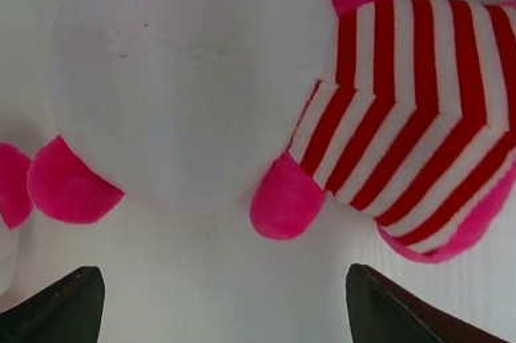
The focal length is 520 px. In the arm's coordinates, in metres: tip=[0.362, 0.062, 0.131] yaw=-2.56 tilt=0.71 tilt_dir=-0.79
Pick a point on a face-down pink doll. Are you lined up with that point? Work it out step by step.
Face-down pink doll: at (185, 51)
Going straight down, the gripper lands at: (253, 227)
Error right in the picture ≈ -0.017 m
Error up in the picture ≈ 0.067 m
Picture right, in the arm's axes = (cos(yaw), sin(yaw)) = (cos(-2.56), sin(-2.56)) = (-0.836, -0.549)
Picture up, in the arm's axes = (-sin(yaw), cos(yaw)) = (0.549, -0.836)
Move = error right × picture right + error up × picture up = -0.017 × (-0.836, -0.549) + 0.067 × (0.549, -0.836) = (0.051, -0.047) m
Goal = tip + move = (0.362, 0.062) + (0.051, -0.047) = (0.413, 0.015) m
Length of the move = √(0.051² + (-0.047)²) = 0.069 m
Lined up (within 0.02 m)? 0.069 ≥ 0.02, so no
